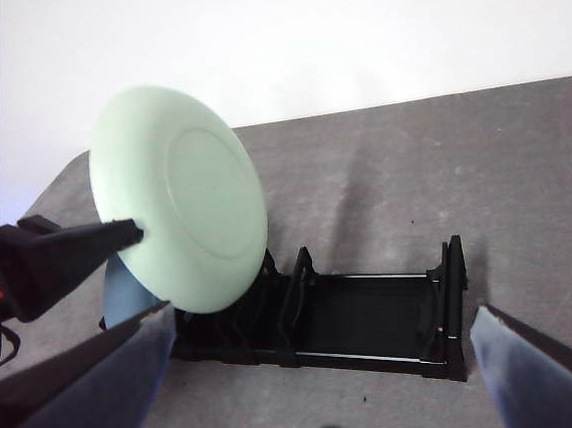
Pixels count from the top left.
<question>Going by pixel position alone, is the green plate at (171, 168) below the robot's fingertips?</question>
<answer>no</answer>
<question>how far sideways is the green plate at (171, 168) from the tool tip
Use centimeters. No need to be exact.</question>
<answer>12 centimeters left</answer>
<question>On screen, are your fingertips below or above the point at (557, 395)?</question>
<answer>above</answer>
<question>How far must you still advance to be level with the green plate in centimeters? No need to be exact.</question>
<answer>24 centimeters</answer>
